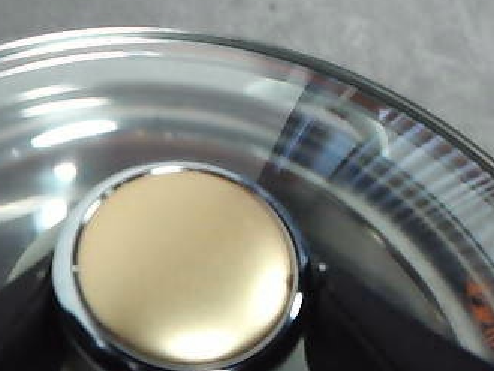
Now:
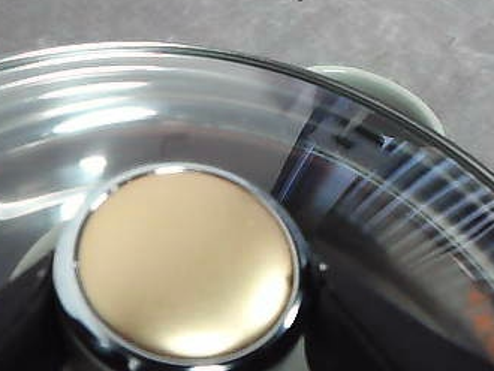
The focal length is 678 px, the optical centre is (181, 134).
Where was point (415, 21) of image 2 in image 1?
[380, 27]
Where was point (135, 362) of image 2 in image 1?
moved
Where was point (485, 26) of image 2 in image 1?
[446, 31]
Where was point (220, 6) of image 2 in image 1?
[197, 15]
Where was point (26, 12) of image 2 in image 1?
[11, 23]
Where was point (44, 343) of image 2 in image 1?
on the gripper
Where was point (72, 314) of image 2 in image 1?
moved
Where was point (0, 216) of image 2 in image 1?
out of view
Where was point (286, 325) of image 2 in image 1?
moved
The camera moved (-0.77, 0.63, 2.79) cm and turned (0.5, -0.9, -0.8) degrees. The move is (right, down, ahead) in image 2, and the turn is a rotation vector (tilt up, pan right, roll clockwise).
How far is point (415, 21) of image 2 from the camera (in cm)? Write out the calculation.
Same point in image 1: (380, 27)
Lens distortion: small
Without the rotation = (380, 27) rotated by (-0.5, 0.9, 0.8) degrees = (393, 35)
Shift in x = 393 - 415 = -22 px
Pixels from centre = 393 - 181 = 212 px
Depth = (focal length * move right - pixels from centre * move ahead) / shift = (678 * (-0.77) - 212 * 2.79) / (-22) = (-522.06 - 591.48) / (-22) = -1113.54 / (-22) = 50.6 cm
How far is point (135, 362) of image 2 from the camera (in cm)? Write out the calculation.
Same point in image 1: it moved, so can't triangulate
Depth by eye ~ 10.0 cm
